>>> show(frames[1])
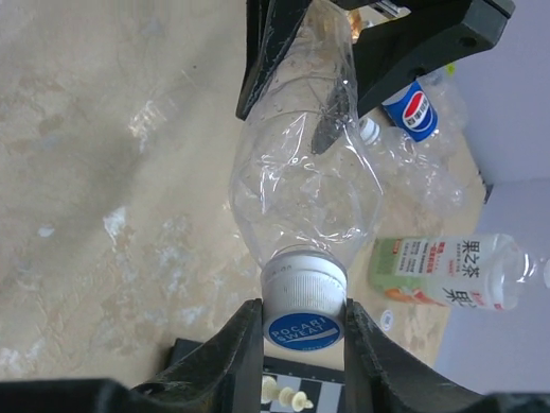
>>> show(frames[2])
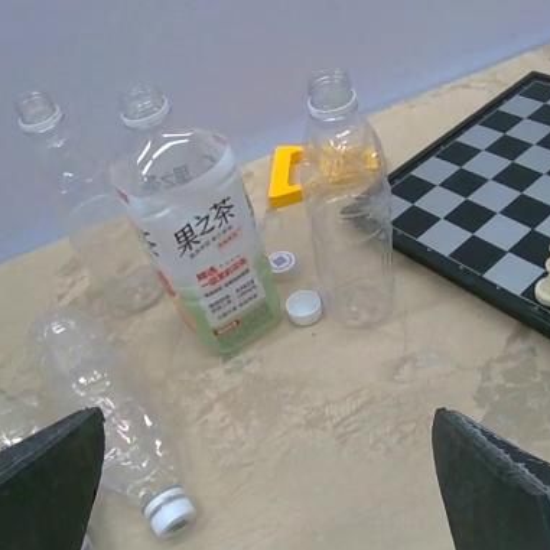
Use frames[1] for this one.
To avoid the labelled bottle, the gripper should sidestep left.
